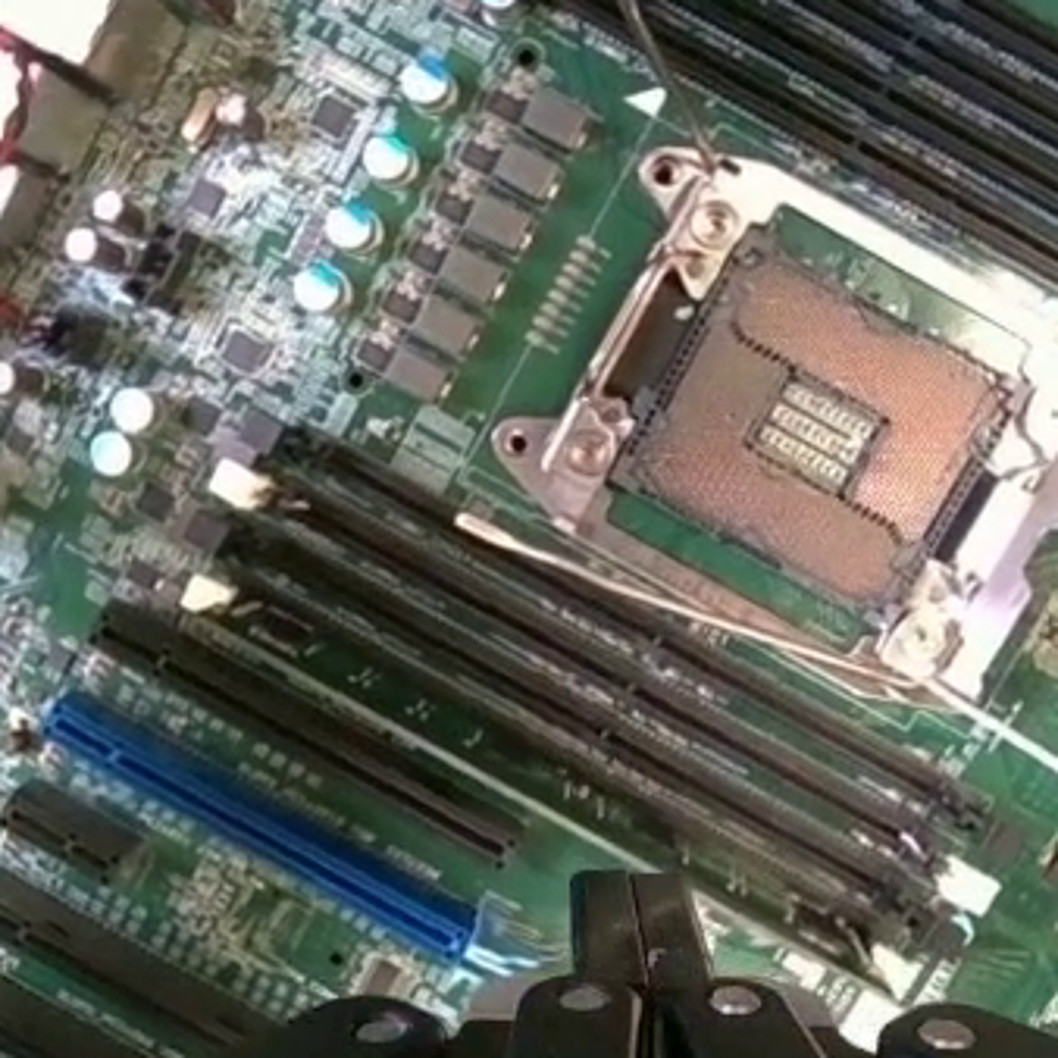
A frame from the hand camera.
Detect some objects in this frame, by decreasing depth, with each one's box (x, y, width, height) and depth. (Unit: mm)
1. black RAM slot: [0, 779, 144, 104], 234 mm
2. black PCIe slot: [232, 538, 701, 367], 233 mm
3. blue PCIe slot: [44, 692, 432, 269], 231 mm
4. black PCIe slot: [232, 570, 707, 378], 229 mm
5. black PCIe slot: [91, 601, 432, 263], 228 mm
6. white plastic connector: [207, 460, 68, 50], 216 mm

